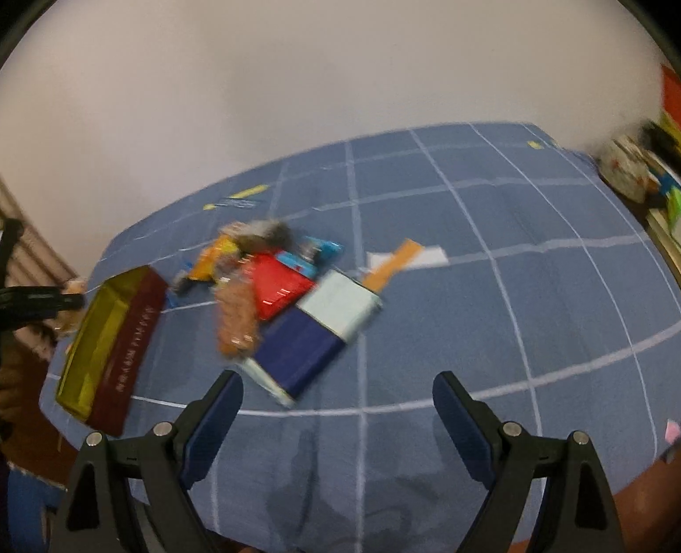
**In this picture, how far from the camera is the gold-lined tin box seen at (130, 345) in centimetres? No need to be exact.**
25

**In this picture, how far from the camera is the spot at pixel (505, 434) in centimetres? No need to be exact.**
6

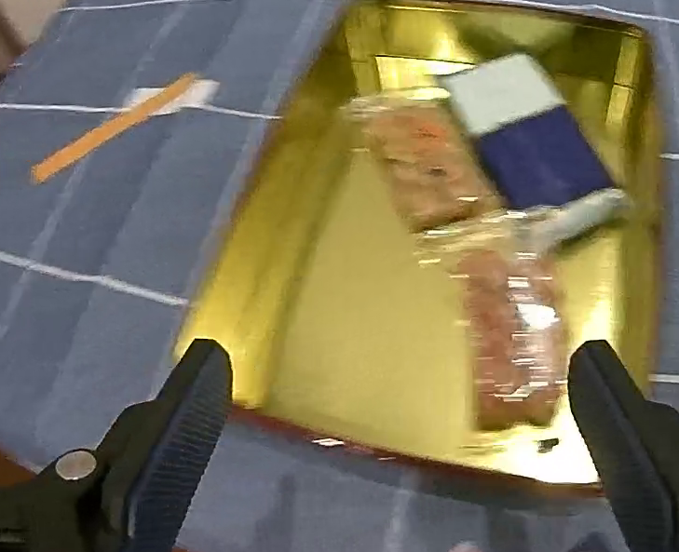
**In this picture, how far from the camera is the gold-lined red tin seen at (311, 209) in centimetres? No need to be exact.**
29

**In this picture, how far from the camera is the blue-and-white pack seen at (530, 130) in centimetres? No need to be exact.**
27

